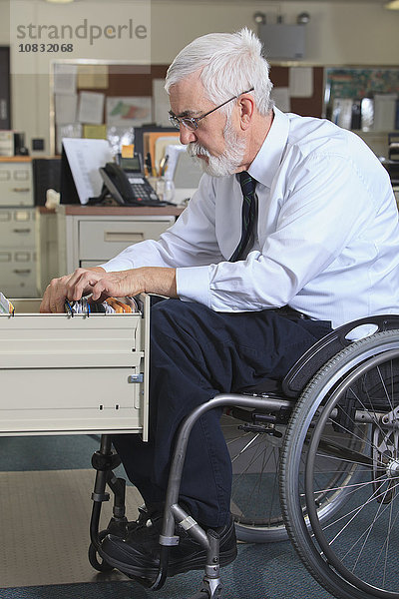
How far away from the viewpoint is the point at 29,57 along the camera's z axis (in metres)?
7.64

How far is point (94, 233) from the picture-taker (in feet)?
10.00

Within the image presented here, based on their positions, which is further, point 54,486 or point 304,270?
point 54,486

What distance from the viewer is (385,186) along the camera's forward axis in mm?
1485

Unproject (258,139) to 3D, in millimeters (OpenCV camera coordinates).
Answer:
(120, -323, 1535)

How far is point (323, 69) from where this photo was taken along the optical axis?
25.2 ft

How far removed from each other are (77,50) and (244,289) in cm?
529

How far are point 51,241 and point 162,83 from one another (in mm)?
3234

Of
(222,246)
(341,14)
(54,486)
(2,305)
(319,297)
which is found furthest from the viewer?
(341,14)

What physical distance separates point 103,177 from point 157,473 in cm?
209

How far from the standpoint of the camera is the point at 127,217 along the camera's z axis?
121 inches

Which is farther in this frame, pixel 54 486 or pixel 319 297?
pixel 54 486

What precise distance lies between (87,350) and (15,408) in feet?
0.47

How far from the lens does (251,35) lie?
5.07 feet

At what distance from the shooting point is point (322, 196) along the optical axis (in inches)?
53.0

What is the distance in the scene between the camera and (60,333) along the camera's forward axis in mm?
1185

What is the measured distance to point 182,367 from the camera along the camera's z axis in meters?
1.29

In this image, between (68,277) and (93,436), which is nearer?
(68,277)

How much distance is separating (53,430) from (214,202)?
0.74 m

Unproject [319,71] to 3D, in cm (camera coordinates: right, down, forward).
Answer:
(121, -230, 768)

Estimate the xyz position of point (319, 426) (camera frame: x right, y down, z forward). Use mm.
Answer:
(199, 210, 1260)

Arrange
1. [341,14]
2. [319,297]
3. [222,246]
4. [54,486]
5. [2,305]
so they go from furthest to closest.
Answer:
[341,14], [54,486], [222,246], [319,297], [2,305]

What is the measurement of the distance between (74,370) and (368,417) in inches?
21.8
